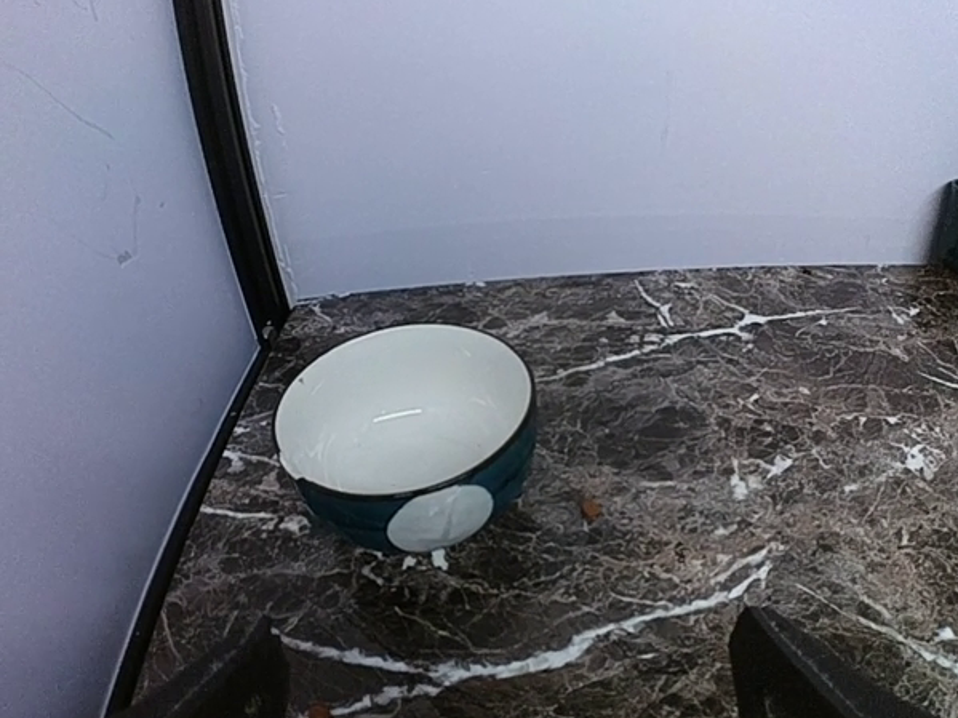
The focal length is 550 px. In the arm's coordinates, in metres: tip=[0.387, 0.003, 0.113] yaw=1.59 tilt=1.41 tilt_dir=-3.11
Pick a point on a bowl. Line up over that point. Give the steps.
Bowl: at (407, 429)
Spot straight below the gripper: below the picture
Error right in the picture ≈ -0.053 m
Error up in the picture ≈ 0.155 m
Picture right, in the arm's axes = (cos(yaw), sin(yaw)) = (cos(1.59), sin(1.59)) = (-0.019, 1.000)
Picture up, in the arm's axes = (-sin(yaw), cos(yaw)) = (-1.000, -0.019)
Move = error right · picture right + error up · picture up = -0.053 · (-0.019, 1.000) + 0.155 · (-1.000, -0.019) = (-0.154, -0.056) m
Target = tip + move = (0.387, 0.003) + (-0.154, -0.056) = (0.233, -0.053) m
Distance to move = √((-0.154)² + (-0.056)²) = 0.164 m
Lined up before the move (within 0.02 m)? 0.164 ≥ 0.02, so no
